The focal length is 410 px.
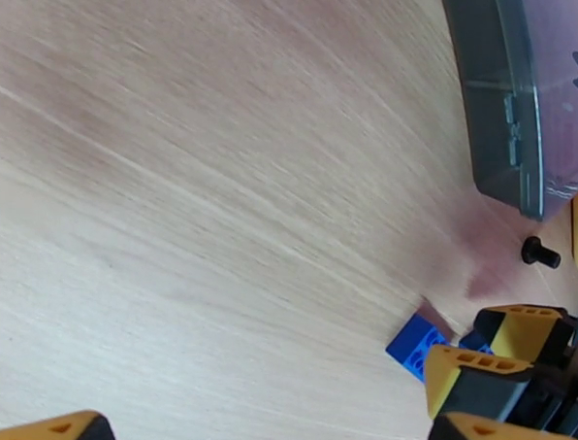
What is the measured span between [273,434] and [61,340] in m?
0.14

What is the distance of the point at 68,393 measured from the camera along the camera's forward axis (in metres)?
0.17

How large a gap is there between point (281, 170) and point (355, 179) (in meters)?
0.04

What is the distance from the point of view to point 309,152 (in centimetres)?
18.8

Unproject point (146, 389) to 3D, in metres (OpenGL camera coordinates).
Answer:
(-0.071, -0.085, -0.184)

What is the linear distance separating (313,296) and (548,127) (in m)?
0.16

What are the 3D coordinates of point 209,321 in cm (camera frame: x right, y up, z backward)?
(-3.8, -4.8, -19.0)

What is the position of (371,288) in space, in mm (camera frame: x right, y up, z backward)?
(48, -39, -230)

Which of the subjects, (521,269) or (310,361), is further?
(521,269)

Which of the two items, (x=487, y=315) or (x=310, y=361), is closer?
(x=310, y=361)

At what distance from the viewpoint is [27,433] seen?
0.215 ft

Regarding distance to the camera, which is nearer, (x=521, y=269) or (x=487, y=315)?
(x=487, y=315)

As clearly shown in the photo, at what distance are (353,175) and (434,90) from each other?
7.3cm

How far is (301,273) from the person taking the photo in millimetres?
205

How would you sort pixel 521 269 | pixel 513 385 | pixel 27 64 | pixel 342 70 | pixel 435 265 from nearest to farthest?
pixel 27 64
pixel 513 385
pixel 342 70
pixel 435 265
pixel 521 269

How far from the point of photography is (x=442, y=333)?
0.28 metres

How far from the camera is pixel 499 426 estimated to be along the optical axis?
0.08m

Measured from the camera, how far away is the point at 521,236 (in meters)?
0.29

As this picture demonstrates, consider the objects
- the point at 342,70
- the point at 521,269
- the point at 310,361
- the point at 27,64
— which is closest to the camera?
the point at 27,64

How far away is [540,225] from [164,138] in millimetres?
312

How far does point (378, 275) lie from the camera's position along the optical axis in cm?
22.9

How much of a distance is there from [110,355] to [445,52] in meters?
0.24

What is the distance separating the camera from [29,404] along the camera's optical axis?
15.6cm
